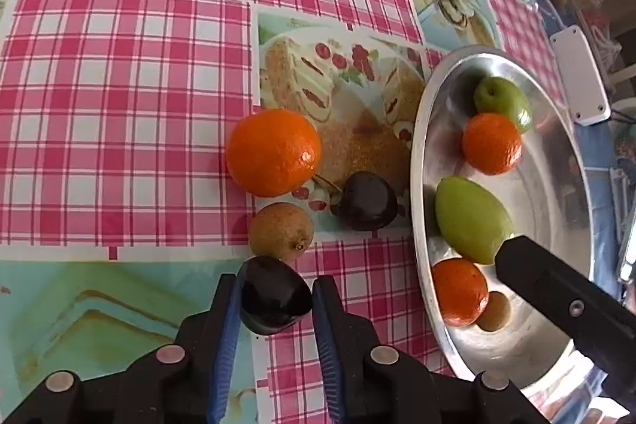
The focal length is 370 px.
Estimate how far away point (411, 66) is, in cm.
21.6
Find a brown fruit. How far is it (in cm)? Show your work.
Position in the image: (281, 231)
Edges: (249, 222), (313, 240)
Size in pixels = sqrt((313 - 249)^2 + (240 - 222)^2) = 66 px
Physical size ≈ 2.6 cm
Depth = focal length * physical size / size in pixels = 370 * 2.6 / 66 = 14.6 cm
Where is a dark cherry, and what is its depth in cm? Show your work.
Position in the image: (365, 201)
Edges: (367, 172), (367, 231)
Size in pixels = 231 - 172 = 59 px
Physical size ≈ 2.7 cm
Depth = focal length * physical size / size in pixels = 370 * 2.7 / 59 = 16.9 cm
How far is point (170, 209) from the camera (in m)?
0.15
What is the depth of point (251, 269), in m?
0.13
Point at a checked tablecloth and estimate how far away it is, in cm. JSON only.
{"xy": [122, 102], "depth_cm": 14.8}
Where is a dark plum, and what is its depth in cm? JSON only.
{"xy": [275, 300], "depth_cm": 12.1}
